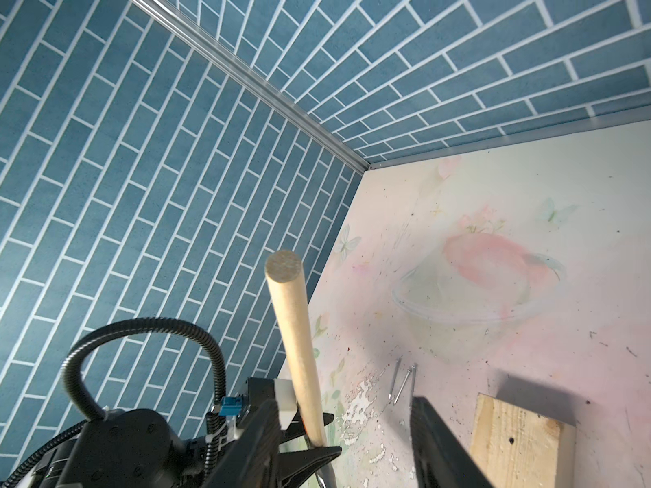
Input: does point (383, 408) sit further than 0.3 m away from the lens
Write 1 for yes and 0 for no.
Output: 1
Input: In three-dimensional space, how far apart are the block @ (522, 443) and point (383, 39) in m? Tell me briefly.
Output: Best guess: 0.528 m.
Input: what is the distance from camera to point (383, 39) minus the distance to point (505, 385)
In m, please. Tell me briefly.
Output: 0.120 m behind.
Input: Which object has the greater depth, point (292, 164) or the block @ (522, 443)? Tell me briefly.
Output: Looks like point (292, 164).
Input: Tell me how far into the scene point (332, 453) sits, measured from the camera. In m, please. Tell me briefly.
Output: Looks like 0.291 m.
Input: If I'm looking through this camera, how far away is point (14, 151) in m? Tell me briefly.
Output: Approximately 0.563 m.
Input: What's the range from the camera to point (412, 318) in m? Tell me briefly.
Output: Its depth is about 0.473 m.
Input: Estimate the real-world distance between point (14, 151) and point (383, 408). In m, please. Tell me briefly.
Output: Looks like 0.823 m.
